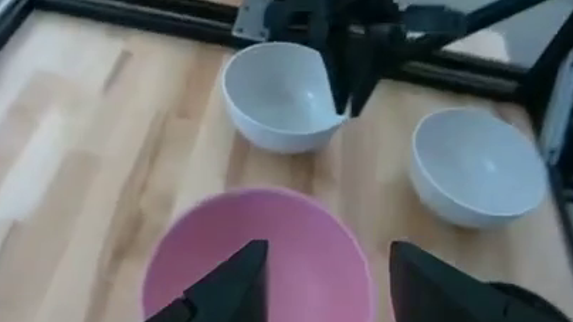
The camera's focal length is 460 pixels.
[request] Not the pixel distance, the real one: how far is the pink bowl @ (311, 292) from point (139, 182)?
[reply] 9.7 in
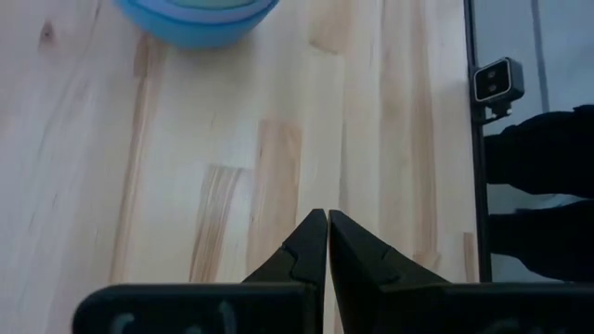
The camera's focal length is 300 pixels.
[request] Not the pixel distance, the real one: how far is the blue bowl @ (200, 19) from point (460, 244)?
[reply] 13.6 in
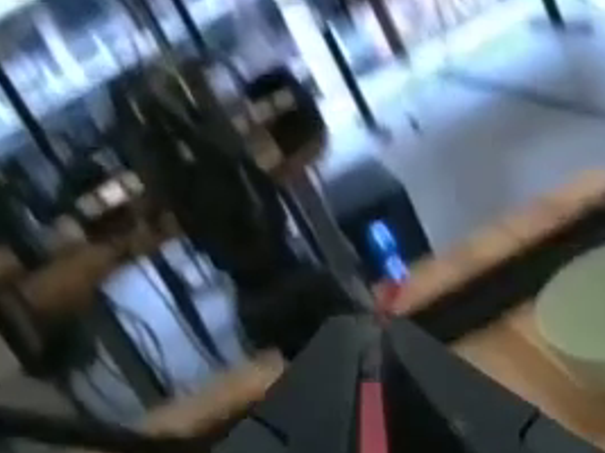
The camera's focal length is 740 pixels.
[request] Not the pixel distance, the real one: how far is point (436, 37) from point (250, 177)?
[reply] 162.0 in
